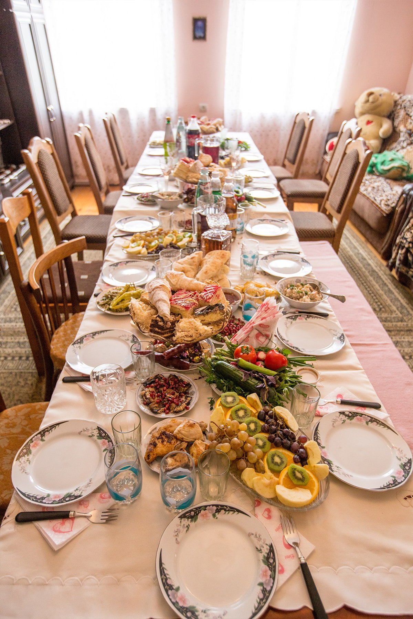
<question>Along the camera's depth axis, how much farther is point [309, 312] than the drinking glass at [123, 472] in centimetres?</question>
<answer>54.5 cm</answer>
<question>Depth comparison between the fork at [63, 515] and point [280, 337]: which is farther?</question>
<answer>point [280, 337]</answer>
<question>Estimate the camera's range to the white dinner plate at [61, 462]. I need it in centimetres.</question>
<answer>106.6 cm</answer>
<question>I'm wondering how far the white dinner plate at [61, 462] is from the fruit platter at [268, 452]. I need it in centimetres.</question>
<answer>43.4 cm</answer>
